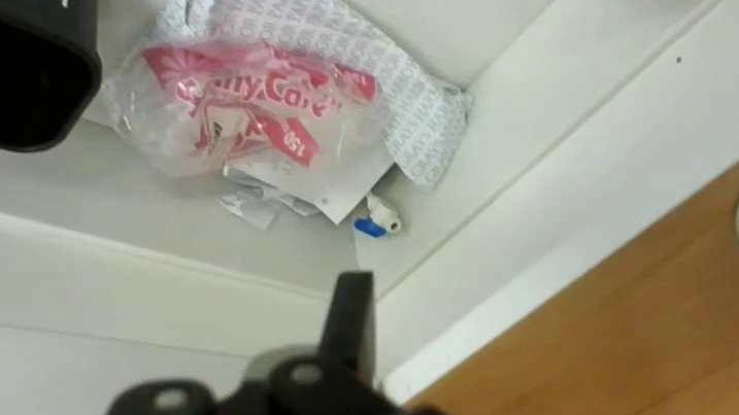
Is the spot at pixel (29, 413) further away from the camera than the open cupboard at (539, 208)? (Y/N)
N

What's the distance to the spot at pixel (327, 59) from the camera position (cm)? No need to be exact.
77

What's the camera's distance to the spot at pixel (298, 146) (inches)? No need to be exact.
29

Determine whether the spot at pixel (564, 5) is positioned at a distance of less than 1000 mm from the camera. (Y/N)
Y

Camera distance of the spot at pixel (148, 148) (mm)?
684

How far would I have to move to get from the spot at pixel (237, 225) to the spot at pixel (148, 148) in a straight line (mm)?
204

